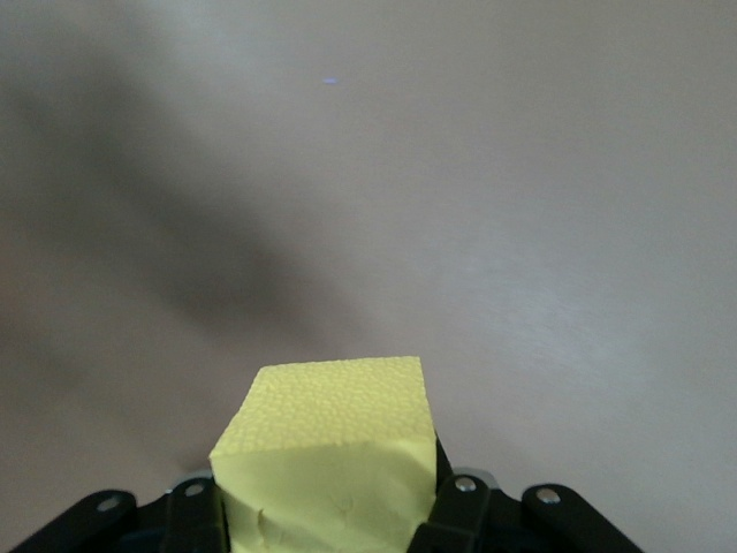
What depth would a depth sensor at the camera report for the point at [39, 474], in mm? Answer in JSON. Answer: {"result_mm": 356}
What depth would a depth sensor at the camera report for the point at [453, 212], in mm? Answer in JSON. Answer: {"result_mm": 330}
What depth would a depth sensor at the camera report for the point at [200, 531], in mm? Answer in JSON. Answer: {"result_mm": 90}
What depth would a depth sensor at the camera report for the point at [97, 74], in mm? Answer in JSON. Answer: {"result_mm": 326}
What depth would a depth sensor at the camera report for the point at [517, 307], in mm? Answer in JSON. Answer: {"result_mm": 335}
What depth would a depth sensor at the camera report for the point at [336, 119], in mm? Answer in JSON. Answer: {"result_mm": 326}
